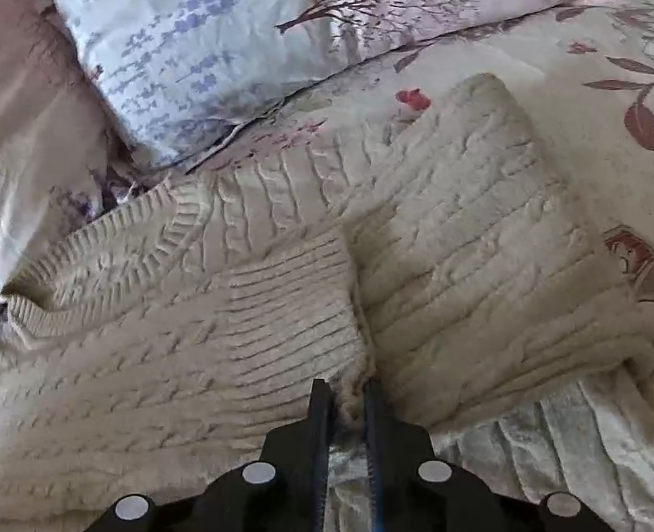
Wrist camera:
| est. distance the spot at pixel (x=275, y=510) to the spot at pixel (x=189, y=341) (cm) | 12 |
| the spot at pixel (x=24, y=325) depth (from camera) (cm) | 27 |
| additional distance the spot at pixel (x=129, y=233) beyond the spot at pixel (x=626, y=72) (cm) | 9 |
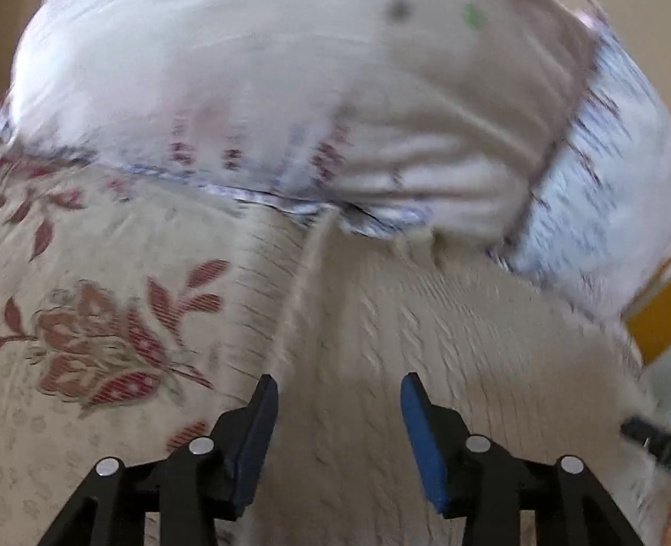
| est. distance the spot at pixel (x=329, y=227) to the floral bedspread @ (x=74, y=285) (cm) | 19 |
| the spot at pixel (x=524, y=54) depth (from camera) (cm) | 20 |
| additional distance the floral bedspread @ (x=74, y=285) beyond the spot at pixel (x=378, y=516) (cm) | 2 |
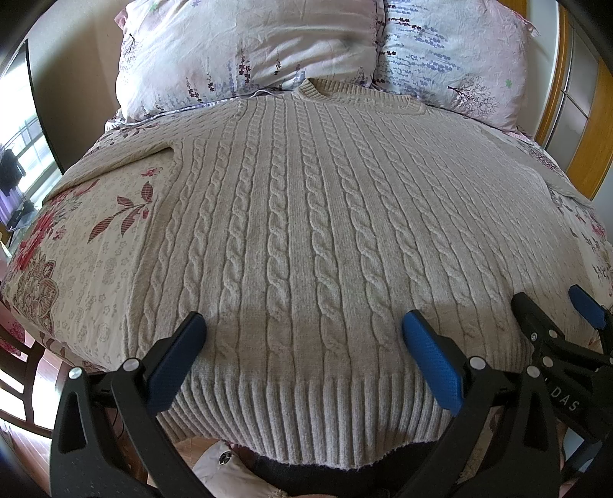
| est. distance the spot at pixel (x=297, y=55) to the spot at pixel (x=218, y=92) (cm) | 15 |
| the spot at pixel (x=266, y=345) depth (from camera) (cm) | 10 |
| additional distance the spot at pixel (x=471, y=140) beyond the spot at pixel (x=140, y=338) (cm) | 17 |
